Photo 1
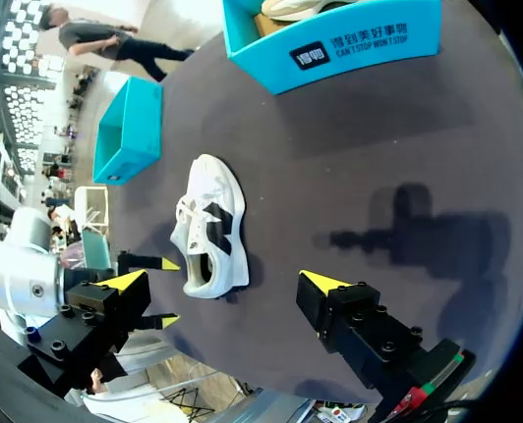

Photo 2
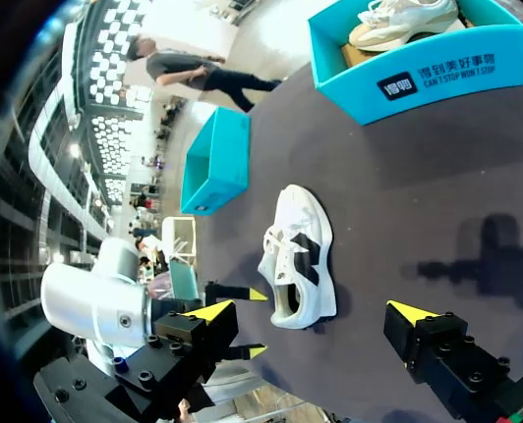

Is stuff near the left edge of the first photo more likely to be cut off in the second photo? no
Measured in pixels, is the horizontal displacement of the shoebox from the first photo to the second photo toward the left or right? right
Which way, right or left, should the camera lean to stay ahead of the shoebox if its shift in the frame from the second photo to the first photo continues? left
